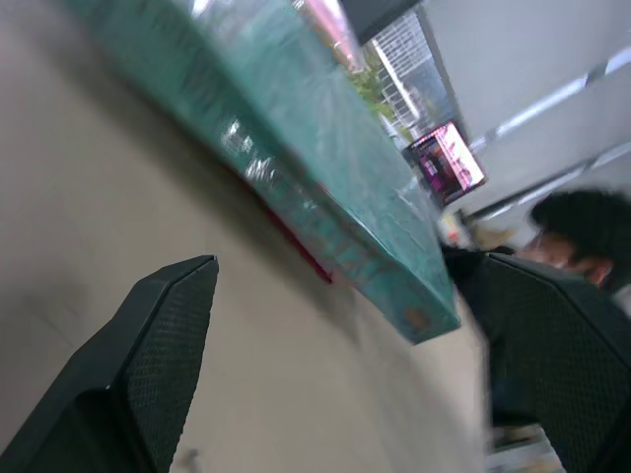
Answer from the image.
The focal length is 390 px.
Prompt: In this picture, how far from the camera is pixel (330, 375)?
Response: Around 19.0 cm.

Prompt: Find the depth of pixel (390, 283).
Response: Roughly 20.7 cm from the viewpoint.

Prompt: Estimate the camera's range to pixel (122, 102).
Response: 15.6 cm.

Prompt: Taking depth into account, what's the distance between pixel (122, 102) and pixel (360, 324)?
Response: ~18.2 cm

